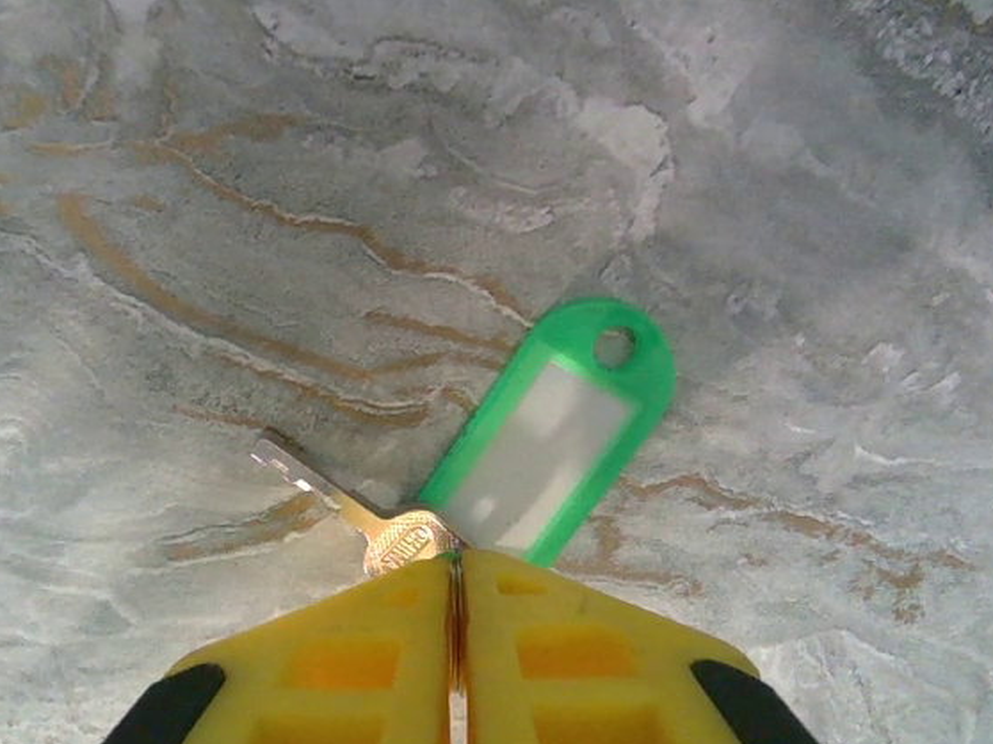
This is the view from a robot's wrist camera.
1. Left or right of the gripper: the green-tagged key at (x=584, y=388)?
Right
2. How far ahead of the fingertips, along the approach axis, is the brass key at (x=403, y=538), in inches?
Approximately 0.3 in
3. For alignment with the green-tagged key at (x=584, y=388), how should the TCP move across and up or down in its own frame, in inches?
Right: 0.7 in and up: 0.9 in
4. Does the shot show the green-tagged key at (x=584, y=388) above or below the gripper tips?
Above
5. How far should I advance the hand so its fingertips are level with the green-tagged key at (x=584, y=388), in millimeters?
Approximately 13 mm
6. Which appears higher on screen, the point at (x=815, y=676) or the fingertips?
The fingertips
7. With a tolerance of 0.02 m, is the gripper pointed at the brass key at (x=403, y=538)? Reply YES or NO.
YES
